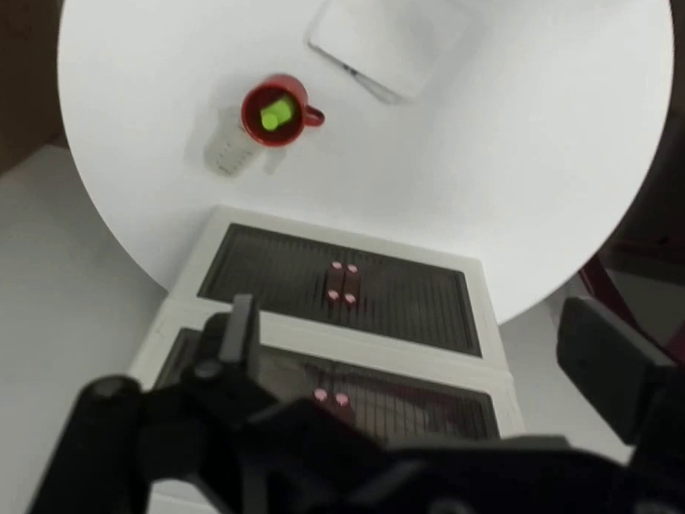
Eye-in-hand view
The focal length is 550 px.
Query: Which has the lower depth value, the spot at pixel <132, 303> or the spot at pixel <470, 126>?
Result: the spot at pixel <470, 126>
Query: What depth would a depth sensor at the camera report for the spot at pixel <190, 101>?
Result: ~822 millimetres
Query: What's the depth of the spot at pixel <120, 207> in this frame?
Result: ~910 millimetres
